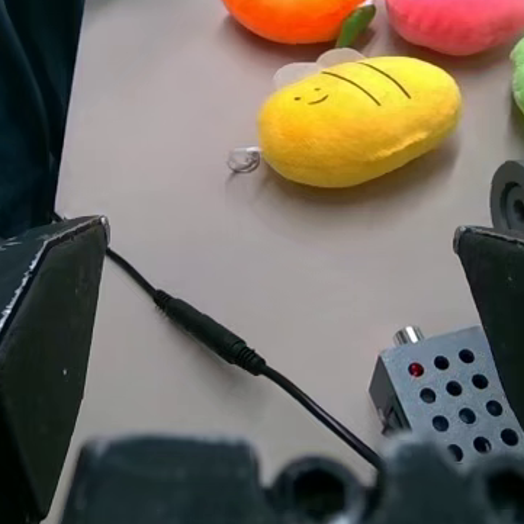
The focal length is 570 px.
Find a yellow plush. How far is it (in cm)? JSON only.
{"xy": [360, 116], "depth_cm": 26.5}
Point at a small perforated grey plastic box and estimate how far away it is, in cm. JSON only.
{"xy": [434, 388], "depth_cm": 19.8}
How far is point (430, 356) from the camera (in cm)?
20.6
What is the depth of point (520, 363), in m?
0.085
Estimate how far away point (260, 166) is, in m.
0.309
